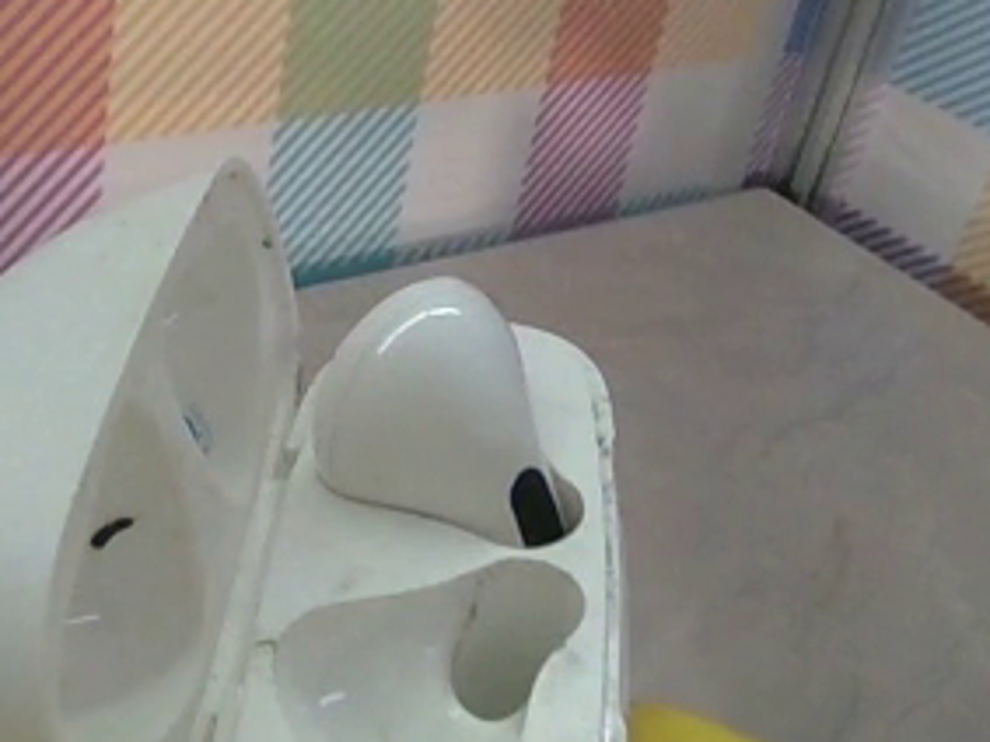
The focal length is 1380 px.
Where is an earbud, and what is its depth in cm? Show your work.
Pixel: (421, 397)
Edge pixels: (387, 298), (449, 521)
Size in the image = √((449 − 387)² + (521 − 298)²) = 231 px
Physical size ≈ 1.3 cm
Depth = focal length × physical size ÷ size in the image = 1380 × 1.3 ÷ 231 = 7.8 cm
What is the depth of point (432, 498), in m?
0.079
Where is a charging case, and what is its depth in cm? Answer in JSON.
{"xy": [134, 624], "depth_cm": 6.6}
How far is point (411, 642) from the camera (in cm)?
7.3
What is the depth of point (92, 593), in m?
0.063
